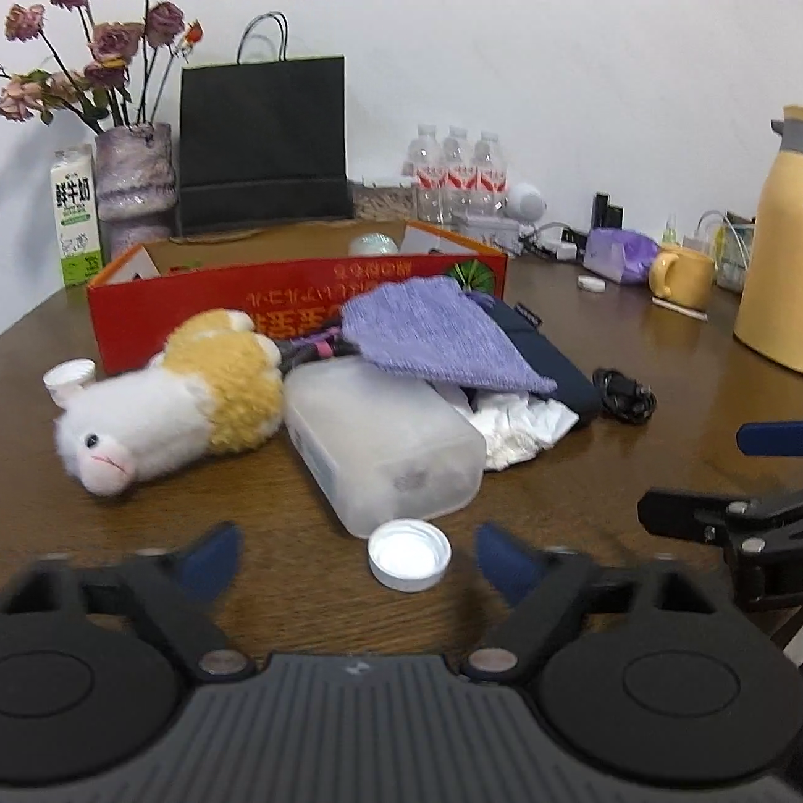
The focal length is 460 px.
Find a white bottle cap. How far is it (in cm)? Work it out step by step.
Position in the image: (409, 553)
Opposite edges: (369, 555), (450, 555)
Apparent span = 450 - 369 = 81 px
Physical span ~ 3.0 cm
Depth = focal length * physical span / apparent span = 460 * 3.0 / 81 = 17.0 cm
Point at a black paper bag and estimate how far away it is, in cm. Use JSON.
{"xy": [262, 152], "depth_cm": 60.7}
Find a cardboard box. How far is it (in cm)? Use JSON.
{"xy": [293, 274], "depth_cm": 31.6}
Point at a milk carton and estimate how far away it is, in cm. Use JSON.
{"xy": [73, 188], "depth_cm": 57.0}
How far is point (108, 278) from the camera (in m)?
0.320
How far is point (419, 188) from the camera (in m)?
0.693
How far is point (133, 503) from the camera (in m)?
0.199
